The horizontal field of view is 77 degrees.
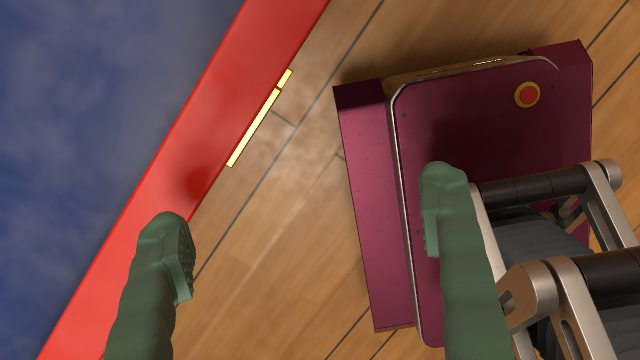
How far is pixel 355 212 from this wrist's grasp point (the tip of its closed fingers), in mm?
724

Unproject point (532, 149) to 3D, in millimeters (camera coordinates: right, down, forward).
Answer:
(415, -60, 787)

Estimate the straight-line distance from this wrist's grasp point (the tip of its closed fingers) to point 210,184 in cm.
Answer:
5.3

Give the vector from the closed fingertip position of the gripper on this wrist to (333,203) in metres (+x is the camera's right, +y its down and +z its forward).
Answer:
(0.043, 0.050, 0.925)

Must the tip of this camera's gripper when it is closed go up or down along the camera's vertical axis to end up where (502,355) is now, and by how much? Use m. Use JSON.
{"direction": "down", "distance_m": 0.018}

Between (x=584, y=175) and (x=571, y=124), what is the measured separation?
296mm

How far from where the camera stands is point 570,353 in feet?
1.259

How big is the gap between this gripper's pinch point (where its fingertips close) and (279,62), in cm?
6.7

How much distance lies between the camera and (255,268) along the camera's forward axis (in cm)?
115.4

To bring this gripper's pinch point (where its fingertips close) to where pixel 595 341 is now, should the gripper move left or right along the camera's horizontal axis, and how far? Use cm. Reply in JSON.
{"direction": "right", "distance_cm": 24.9}

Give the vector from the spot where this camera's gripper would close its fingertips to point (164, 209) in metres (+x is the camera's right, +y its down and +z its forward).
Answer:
(-0.070, 0.001, 0.025)

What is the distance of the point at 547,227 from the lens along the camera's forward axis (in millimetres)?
664

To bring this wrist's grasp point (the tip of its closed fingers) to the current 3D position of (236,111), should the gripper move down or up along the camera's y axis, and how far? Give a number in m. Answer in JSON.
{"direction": "up", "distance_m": 0.045}

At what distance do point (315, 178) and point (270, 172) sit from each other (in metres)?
0.120

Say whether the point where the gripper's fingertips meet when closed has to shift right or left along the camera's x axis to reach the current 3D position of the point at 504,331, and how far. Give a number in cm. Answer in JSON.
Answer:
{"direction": "right", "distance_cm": 4.2}

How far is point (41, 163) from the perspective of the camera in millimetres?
214

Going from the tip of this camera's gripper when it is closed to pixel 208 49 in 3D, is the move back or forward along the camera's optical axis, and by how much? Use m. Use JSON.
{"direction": "forward", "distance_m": 0.026}

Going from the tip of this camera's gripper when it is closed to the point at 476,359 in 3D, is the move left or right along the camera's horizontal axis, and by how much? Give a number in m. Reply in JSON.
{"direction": "right", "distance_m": 0.035}

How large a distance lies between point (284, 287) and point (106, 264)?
1.007m

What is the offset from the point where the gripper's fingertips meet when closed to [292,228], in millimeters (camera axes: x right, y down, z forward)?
(-70, 121, 945)
